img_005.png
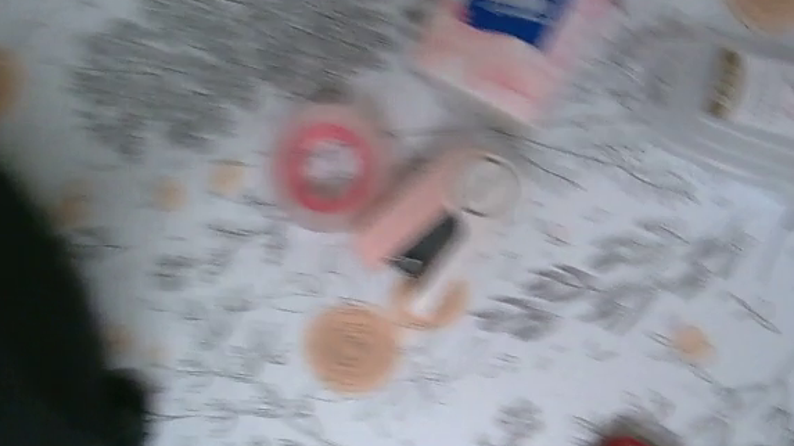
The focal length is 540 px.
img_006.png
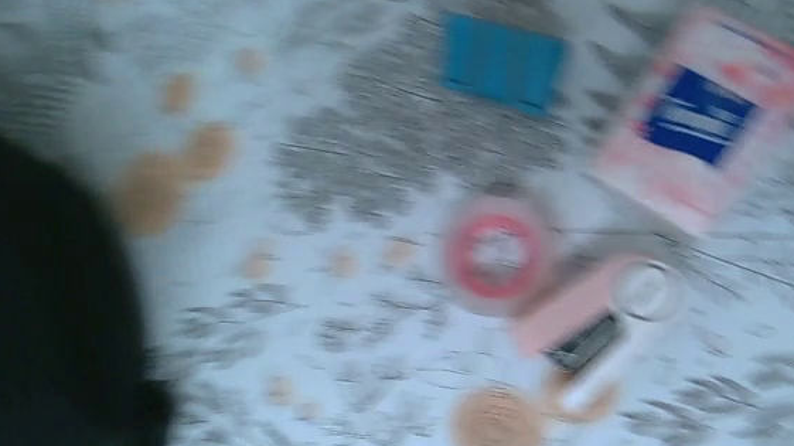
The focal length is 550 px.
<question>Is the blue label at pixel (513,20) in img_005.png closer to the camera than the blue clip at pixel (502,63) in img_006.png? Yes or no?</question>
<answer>yes</answer>
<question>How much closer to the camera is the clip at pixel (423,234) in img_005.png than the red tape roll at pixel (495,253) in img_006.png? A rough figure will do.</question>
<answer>4 cm</answer>
